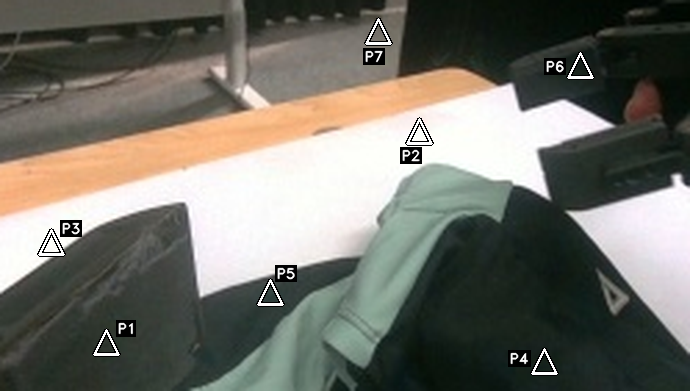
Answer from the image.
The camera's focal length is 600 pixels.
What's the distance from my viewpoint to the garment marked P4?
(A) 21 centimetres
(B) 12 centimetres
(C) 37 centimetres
A

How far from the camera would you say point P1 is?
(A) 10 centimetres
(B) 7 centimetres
B

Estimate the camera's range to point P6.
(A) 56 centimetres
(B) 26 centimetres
B

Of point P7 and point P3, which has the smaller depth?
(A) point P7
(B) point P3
B

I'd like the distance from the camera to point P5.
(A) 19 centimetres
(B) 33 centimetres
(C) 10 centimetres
B

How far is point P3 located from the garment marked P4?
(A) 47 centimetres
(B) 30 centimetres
B

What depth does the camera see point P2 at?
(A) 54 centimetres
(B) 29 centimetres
A

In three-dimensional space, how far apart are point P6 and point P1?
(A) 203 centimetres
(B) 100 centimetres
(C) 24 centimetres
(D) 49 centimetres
C

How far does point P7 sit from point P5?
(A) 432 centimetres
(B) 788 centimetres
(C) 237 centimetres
C

